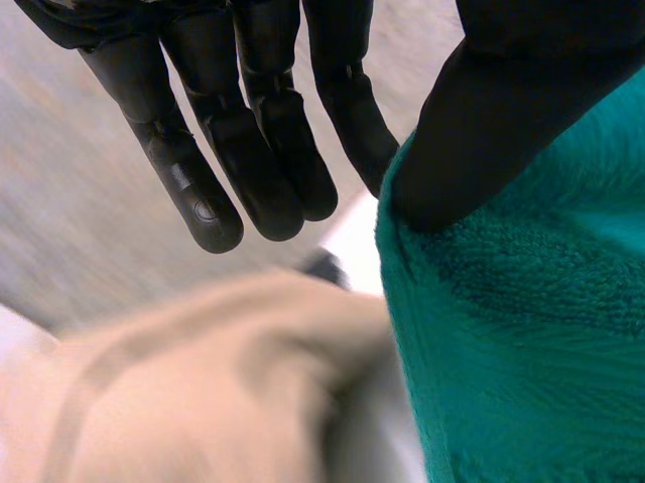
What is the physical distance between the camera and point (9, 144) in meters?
0.520

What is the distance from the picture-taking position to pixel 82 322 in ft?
1.925

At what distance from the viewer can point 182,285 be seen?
612mm

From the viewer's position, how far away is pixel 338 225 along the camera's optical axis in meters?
0.653

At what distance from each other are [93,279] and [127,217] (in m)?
0.105

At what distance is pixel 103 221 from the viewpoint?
56.7 cm

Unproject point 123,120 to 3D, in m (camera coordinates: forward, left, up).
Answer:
(0.547, 0.278, 0.174)

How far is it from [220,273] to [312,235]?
15.9 cm

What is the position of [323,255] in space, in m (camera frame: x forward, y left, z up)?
(0.574, 0.001, -0.015)

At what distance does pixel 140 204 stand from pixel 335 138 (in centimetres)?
31.0

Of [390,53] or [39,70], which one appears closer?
[39,70]

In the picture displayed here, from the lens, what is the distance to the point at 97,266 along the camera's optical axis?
0.577 meters

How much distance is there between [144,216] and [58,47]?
0.793 feet

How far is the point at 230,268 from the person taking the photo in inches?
24.62

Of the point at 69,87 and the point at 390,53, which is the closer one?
the point at 69,87

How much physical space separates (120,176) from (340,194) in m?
0.327

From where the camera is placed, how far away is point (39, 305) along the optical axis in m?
0.568

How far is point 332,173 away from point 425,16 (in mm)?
289

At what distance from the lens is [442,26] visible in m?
0.631

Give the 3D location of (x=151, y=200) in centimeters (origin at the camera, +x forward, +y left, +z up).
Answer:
(57.7, 25.1, 6.5)
